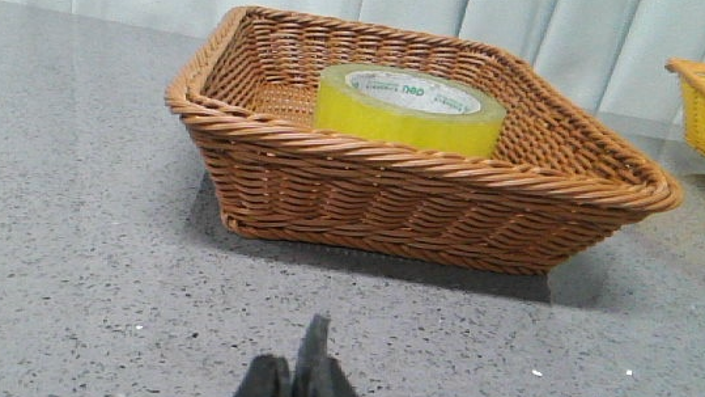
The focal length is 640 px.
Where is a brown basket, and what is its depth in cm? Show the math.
Location: (404, 206)
Edge pixels: (171, 110), (675, 180)
Size in the image = √((675 − 171)² + (180 − 110)²) = 509 px
Real size ≈ 23.4 cm
Depth = focal length × real size / size in the image = 640 × 23.4 / 509 = 29.4 cm
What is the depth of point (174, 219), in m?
0.325
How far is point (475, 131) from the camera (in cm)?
34.6
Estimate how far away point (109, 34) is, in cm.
67.5
